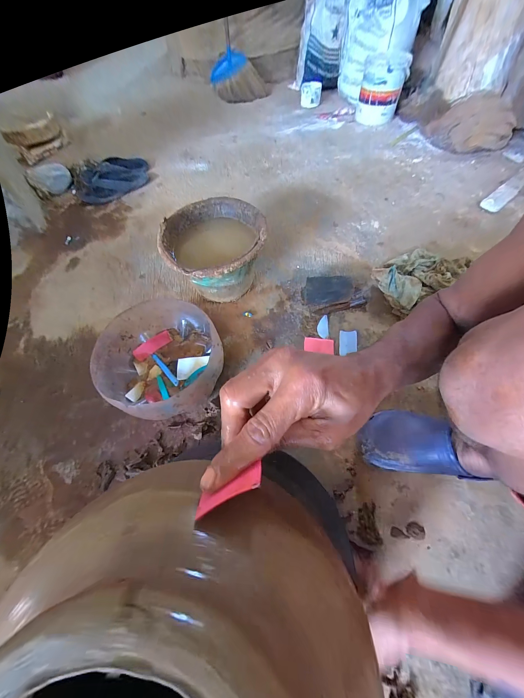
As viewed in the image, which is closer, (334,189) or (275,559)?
(275,559)

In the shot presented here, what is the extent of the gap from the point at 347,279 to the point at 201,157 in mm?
994

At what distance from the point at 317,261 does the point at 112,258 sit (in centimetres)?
65.7

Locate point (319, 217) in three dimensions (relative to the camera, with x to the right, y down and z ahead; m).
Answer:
(0.188, -0.433, 0.814)

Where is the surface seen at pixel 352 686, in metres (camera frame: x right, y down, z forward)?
(0.045, 0.168, 0.123)

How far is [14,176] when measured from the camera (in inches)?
34.54

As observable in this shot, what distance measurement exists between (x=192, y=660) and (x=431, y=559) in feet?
1.64

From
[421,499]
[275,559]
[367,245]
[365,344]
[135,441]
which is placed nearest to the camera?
[275,559]

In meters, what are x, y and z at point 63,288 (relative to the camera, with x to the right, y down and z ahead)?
(-0.618, -0.189, 0.767)

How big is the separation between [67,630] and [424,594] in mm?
368

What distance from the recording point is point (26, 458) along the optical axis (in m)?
0.51

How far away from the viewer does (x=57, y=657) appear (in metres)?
0.09

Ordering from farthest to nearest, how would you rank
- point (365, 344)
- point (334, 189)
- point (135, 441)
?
point (334, 189) → point (365, 344) → point (135, 441)

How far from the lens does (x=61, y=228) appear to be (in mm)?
882

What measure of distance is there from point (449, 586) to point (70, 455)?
717 mm

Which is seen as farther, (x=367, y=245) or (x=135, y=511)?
(x=367, y=245)

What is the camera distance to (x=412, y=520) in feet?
1.42

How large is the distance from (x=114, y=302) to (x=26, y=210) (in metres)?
0.52

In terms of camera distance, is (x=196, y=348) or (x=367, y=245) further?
(x=367, y=245)

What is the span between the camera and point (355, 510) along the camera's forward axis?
0.44m

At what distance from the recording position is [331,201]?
85.0 centimetres

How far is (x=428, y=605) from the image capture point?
27.2 centimetres

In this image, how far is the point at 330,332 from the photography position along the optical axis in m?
0.61
